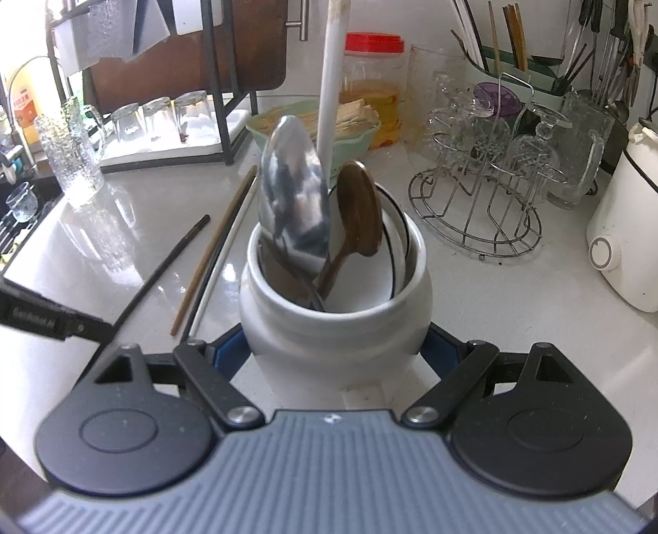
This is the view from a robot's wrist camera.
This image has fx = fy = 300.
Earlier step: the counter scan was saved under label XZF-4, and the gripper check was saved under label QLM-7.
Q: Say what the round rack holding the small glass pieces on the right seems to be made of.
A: It seems to be made of metal wire.
Q: At what distance from the camera does the white jar at <333, 324> appear (cm)?
A: 7.8 cm
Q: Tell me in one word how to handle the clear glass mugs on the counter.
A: Gently
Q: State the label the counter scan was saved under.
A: Label XZF-4
Q: How far does pixel <162, 141> lie from the point of view of this shot (cm)?
A: 41.8 cm
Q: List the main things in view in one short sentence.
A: There are spoons in a white pot, chopsticks, glass mugs, a wire rack, a red-lidded jar, a green bowl and a black dish rack.
